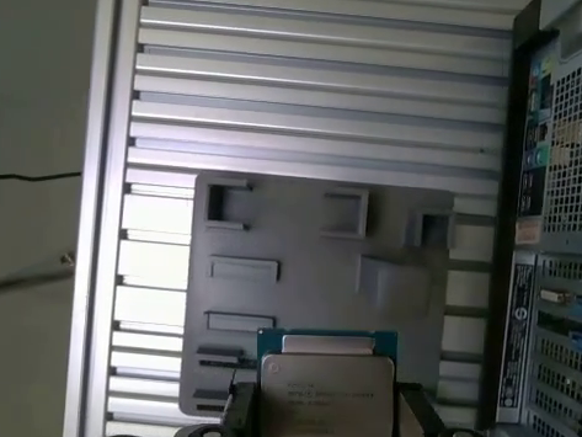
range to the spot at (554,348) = 0.355 m
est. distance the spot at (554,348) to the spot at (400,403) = 0.264 m
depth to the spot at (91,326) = 0.414 m
